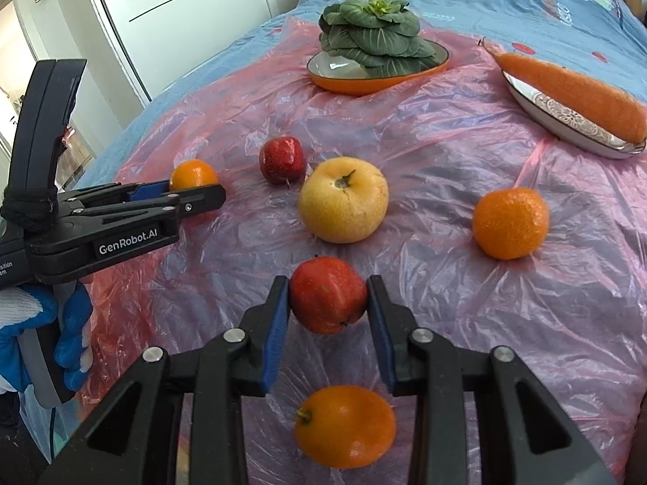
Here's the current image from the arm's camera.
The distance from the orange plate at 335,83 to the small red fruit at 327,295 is 225 millimetres.
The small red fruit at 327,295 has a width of 33 millimetres.
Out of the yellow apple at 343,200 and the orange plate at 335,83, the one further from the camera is the orange plate.
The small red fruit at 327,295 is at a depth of 107 millimetres.
